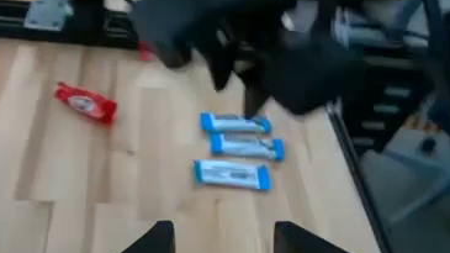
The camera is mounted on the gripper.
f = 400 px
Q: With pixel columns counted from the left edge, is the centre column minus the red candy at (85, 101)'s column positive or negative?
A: Positive
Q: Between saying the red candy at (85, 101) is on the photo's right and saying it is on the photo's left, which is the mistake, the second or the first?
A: The first
